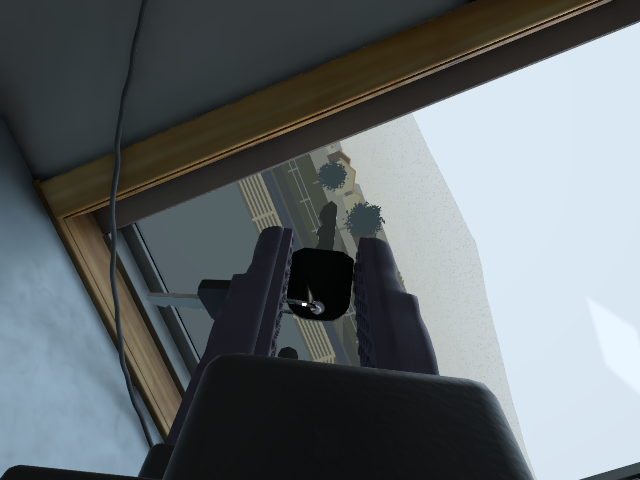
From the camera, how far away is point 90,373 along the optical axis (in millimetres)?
640

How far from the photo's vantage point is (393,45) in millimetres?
601

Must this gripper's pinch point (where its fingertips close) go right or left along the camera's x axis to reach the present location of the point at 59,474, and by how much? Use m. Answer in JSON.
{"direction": "left", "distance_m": 0.034}

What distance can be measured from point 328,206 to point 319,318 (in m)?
0.043

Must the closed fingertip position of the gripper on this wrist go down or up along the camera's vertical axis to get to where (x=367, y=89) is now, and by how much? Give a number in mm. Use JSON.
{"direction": "up", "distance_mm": 202}

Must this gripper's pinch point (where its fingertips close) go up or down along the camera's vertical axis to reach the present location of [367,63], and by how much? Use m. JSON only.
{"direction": "up", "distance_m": 0.234}

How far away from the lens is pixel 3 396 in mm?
498

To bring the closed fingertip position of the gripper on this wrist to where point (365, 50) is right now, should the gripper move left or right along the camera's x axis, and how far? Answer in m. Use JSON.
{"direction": "right", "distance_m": 0.057}

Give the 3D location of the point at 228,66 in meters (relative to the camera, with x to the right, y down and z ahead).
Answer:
(-0.124, -0.234, 0.632)

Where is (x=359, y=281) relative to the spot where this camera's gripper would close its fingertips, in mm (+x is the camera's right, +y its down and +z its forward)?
(11, 8, -21)

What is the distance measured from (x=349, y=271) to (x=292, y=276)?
0.021m

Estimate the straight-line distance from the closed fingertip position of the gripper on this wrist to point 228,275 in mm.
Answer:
5020

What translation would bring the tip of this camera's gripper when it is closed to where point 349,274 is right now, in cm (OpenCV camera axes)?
(0.9, 0.8, 0.0)

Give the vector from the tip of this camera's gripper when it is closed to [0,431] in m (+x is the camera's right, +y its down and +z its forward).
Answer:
(-0.329, 0.192, 0.312)

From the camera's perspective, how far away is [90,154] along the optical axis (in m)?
0.664

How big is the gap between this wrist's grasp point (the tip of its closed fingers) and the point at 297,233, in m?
29.014

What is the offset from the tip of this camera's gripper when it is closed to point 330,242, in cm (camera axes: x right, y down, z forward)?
(0.2, -0.4, 0.5)

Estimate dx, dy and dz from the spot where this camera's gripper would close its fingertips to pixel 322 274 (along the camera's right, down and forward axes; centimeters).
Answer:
(-0.1, 0.8, 0.0)

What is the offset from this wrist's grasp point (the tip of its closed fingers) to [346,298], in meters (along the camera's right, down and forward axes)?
(0.008, 0.016, -0.002)

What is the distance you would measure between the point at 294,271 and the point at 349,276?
0.020m
